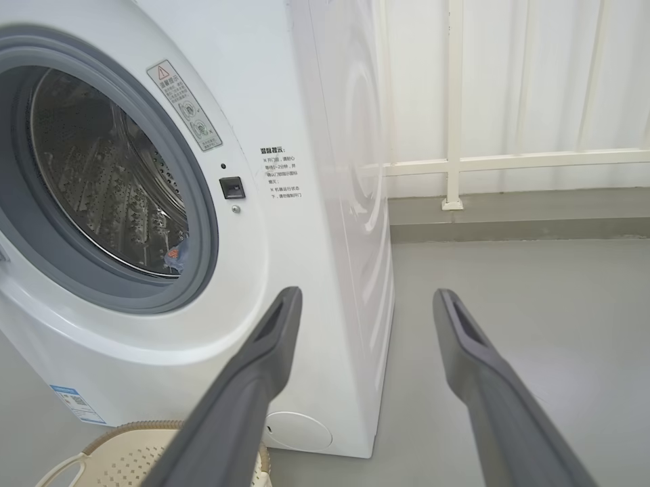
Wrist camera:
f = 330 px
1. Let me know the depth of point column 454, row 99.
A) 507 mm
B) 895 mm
B)
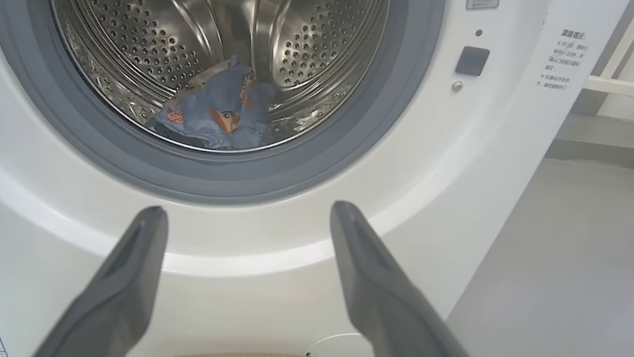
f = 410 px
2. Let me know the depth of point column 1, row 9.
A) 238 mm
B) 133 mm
A)
